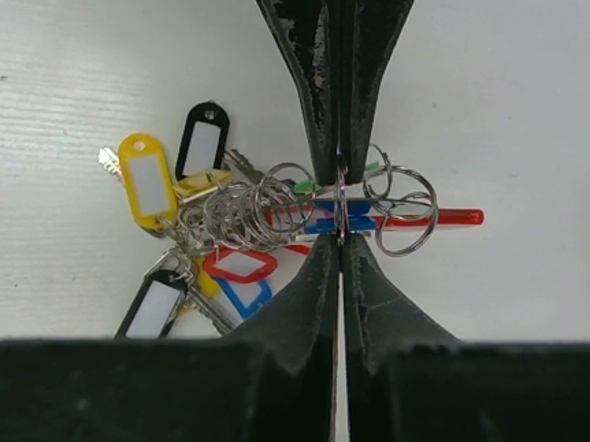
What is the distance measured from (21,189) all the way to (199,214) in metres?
0.082

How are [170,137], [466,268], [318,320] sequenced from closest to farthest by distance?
[318,320] → [170,137] → [466,268]

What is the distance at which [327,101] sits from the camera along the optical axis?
0.409 feet

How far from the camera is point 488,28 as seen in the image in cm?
34.0

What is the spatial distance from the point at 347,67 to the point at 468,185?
9.10 inches

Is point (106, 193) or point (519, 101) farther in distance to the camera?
point (519, 101)

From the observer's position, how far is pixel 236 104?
0.291 metres

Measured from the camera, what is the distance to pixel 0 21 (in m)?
0.263

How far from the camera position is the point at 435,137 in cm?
32.3

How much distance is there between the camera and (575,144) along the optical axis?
0.353m

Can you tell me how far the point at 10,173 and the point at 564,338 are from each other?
334 mm

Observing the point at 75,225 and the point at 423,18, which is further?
the point at 423,18

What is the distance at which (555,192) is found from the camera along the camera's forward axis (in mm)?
345

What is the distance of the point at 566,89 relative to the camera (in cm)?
35.5

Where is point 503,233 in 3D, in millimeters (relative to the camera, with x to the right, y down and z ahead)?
(133, 8, 331)

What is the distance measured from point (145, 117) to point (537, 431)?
27.2 cm

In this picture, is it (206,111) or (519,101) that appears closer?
(206,111)

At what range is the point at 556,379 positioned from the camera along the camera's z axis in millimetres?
32

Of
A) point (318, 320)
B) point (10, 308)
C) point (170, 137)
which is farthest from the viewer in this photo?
point (170, 137)

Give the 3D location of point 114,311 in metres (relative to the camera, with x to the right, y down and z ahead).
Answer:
(-0.086, 0.043, 0.269)

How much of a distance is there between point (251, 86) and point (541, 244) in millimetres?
211

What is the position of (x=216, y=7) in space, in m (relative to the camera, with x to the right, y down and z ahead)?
(-0.043, -0.118, 0.292)

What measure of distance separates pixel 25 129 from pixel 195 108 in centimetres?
7.9
